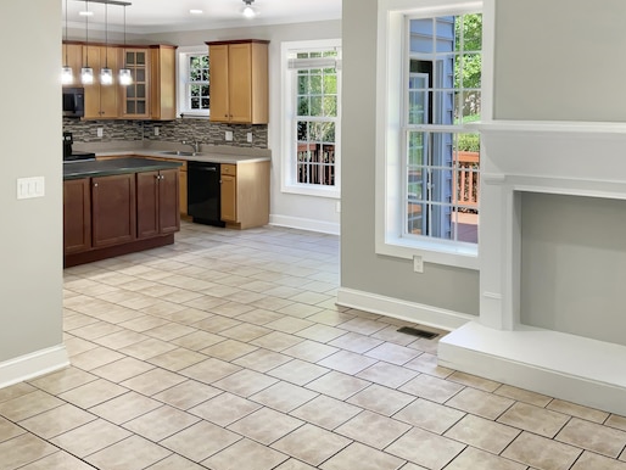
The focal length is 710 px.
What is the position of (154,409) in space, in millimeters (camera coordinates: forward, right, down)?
(3639, -804, 885)

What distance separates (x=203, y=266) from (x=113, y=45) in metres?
4.27

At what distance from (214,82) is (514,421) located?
6658 mm

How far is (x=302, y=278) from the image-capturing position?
6.34 meters

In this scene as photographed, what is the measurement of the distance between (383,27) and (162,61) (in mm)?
5460

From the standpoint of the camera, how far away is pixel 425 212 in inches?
204

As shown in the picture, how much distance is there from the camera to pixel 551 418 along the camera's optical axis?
3507 mm

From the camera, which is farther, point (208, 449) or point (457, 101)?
point (457, 101)

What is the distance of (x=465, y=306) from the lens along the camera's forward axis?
186 inches

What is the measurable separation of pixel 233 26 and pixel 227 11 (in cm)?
112

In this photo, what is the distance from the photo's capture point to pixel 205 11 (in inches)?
313

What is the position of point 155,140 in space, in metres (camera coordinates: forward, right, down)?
(10.35, -2.28, -1.37)

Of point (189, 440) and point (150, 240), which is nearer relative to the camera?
point (189, 440)

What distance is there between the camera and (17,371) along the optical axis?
4010mm

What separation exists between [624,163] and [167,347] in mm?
2925

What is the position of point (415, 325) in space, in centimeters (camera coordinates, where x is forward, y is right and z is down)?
(494, 72, 63)

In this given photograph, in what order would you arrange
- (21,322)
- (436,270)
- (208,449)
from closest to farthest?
1. (208,449)
2. (21,322)
3. (436,270)

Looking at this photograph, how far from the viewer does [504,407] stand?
3.63 meters

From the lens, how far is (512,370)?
3.89 meters

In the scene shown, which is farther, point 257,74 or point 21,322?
point 257,74

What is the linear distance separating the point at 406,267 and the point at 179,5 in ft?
13.7

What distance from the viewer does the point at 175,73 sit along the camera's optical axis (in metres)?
9.83

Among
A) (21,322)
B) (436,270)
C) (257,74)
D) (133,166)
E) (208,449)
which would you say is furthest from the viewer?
(257,74)
